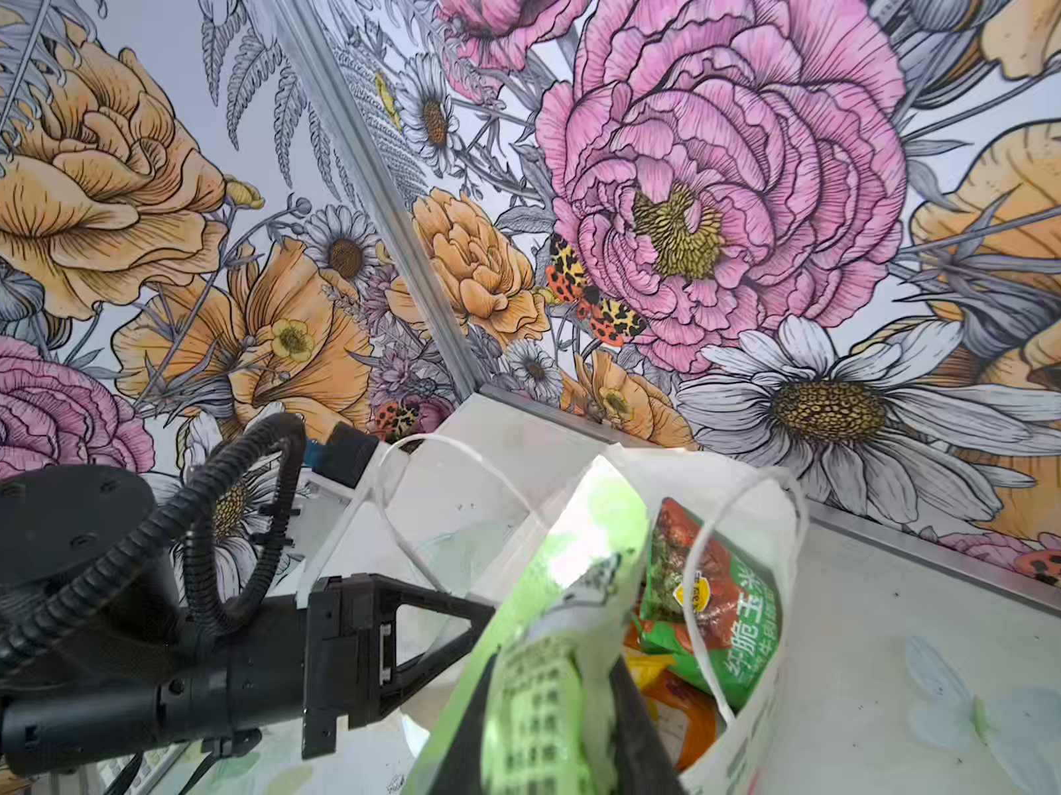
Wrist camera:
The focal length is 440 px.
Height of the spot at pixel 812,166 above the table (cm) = 34.8
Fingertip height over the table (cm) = 39.4
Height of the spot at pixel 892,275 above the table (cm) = 27.0
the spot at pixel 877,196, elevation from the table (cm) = 32.6
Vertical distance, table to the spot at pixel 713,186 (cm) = 33.7
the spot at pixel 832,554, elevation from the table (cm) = 0.0
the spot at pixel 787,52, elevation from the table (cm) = 41.7
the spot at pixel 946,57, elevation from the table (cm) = 40.0
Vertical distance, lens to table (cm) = 49.1
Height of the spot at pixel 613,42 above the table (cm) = 44.6
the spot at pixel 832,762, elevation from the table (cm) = 0.0
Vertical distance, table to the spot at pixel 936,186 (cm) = 33.2
